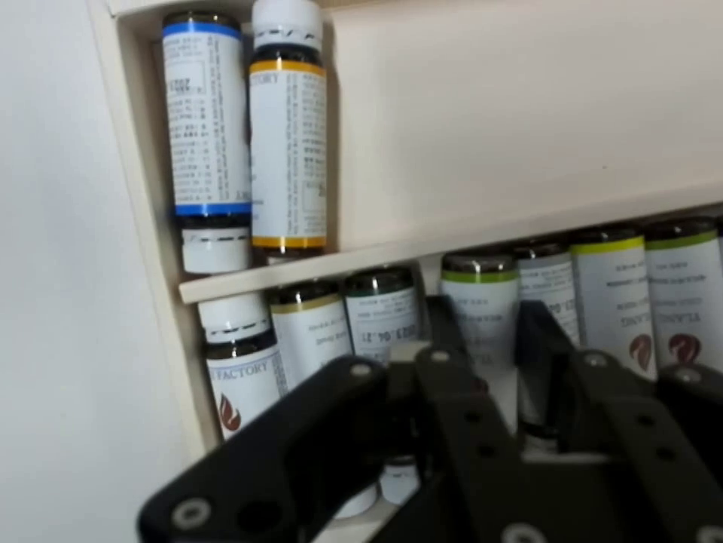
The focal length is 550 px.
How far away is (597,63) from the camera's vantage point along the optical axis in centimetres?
18.5

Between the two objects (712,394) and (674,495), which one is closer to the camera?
(674,495)

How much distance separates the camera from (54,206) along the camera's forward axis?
0.644 feet

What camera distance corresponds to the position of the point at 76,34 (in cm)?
19.1

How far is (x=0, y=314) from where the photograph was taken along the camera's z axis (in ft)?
0.659

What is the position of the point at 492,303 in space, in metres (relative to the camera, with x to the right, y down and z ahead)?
(0.038, 0.009, 0.160)

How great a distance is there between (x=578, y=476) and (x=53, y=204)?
0.186 m

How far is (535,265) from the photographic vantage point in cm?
17.2

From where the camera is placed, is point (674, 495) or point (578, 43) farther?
point (578, 43)

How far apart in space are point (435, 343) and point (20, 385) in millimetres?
157

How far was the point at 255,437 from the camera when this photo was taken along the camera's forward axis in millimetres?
98

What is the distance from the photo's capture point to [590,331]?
6.90 inches

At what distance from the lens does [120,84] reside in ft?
0.550

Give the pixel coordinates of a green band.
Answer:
(479,277)

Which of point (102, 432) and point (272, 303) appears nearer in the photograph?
point (272, 303)

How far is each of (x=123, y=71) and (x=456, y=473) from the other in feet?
0.491

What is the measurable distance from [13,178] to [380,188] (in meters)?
0.126

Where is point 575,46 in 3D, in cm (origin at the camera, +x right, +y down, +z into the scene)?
(7.3, -7.7, 18.5)
